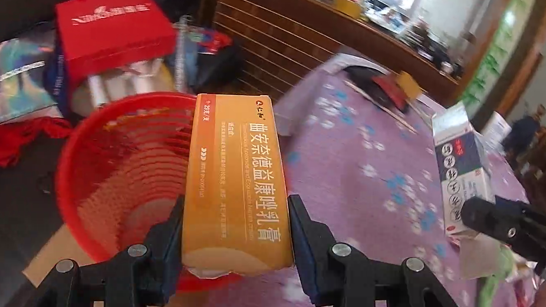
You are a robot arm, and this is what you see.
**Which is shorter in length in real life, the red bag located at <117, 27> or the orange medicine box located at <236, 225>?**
The orange medicine box

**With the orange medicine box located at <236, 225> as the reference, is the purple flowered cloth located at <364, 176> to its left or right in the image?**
Right

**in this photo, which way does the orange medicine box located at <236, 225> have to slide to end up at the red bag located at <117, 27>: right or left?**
Left

